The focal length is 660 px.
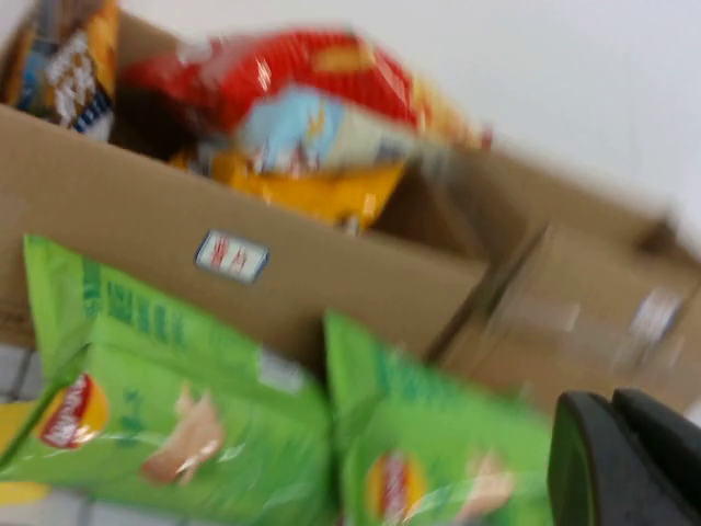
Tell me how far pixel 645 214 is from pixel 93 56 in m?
0.529

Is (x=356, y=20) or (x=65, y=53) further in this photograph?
(x=356, y=20)

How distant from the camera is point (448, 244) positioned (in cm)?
48.0

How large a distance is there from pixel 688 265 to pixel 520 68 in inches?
9.95

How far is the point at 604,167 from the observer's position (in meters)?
0.677

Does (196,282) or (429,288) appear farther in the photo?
(429,288)

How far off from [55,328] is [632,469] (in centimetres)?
28.8

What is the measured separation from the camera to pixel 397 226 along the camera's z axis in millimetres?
551

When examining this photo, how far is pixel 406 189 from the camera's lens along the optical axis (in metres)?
0.562

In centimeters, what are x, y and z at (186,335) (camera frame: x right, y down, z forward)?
(-8.5, 3.4, 35.1)

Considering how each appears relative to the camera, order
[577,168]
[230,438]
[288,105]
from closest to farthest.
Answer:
[230,438], [288,105], [577,168]

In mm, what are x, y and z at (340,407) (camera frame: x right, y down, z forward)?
(-4, 78, 382)

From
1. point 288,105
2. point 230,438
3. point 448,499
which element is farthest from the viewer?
point 288,105

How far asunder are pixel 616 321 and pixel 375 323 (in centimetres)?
21.3

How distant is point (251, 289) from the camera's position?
395 millimetres

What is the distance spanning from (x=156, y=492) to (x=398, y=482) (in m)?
0.127

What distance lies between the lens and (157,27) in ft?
1.576

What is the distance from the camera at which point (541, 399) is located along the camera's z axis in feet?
1.914

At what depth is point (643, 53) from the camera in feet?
1.970

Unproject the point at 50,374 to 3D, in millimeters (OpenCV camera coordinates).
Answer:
(-134, 47, 304)

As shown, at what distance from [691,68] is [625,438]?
0.635 m

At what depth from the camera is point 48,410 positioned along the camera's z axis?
0.279 m

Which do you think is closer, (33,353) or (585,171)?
(33,353)
